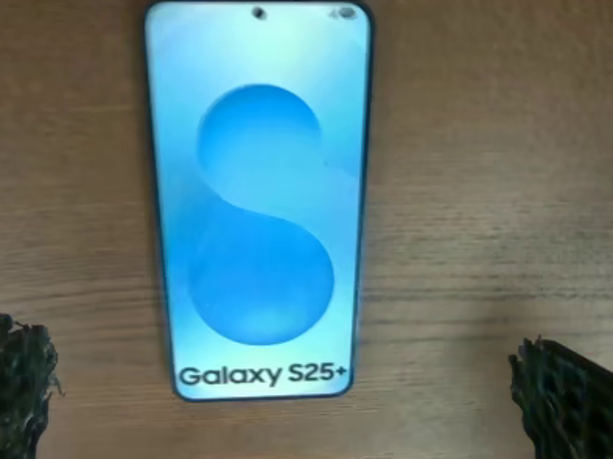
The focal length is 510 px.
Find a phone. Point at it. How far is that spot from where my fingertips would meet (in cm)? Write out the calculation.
Where the fingertips would meet: at (289, 362), depth ≈ 9.5 cm
Phone: at (257, 64), depth ≈ 16.9 cm
Ahead = object depth − fingertip depth = 16.9 − 9.5 = 7.4 cm
Right of the fingertips ≈ -1.1 cm
Down from the fingertips ≈ -7.4 cm
Distance = √(ahead² + right² + down²) = √(7.4² + (-1.1)² + (-7.4)²) = 10.5 cm
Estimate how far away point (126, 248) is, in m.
0.194
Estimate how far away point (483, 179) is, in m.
0.198
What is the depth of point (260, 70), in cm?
17.0
